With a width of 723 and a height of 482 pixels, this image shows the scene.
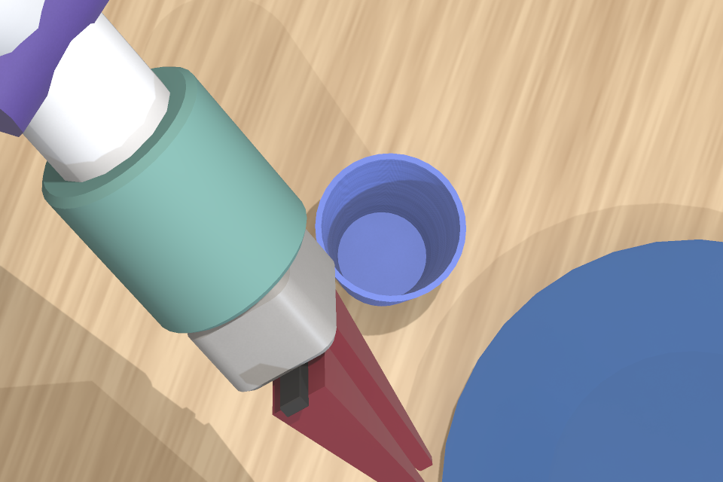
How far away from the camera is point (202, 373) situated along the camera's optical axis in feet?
4.596

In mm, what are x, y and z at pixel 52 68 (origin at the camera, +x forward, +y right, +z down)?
(970, -112, -62)

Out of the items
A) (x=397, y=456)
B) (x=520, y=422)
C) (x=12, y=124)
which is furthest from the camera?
(x=520, y=422)

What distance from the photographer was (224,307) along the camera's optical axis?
102.3 centimetres

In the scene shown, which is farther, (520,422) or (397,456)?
(520,422)

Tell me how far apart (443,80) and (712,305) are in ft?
0.611

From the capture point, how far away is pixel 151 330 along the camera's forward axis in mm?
1404

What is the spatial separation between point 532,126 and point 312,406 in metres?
0.417

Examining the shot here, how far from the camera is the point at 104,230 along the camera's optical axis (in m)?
1.005

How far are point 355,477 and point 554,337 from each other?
12.7cm

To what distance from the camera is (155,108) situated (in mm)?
1000

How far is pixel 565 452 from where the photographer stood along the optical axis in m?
1.398

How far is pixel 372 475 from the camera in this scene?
1093mm

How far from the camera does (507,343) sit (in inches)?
54.77

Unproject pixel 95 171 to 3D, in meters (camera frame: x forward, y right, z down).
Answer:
(0.999, -0.099, -0.026)

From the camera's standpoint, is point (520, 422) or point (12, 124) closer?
point (12, 124)

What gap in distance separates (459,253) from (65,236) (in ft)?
0.716

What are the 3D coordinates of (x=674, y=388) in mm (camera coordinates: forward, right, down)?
(1407, 164, 77)

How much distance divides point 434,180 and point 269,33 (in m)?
0.148

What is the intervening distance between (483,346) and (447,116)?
0.411 ft

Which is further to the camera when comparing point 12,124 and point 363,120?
point 363,120

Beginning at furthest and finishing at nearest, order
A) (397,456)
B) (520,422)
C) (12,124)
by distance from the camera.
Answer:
(520,422) → (397,456) → (12,124)

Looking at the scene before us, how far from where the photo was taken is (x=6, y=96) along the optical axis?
3.136 feet
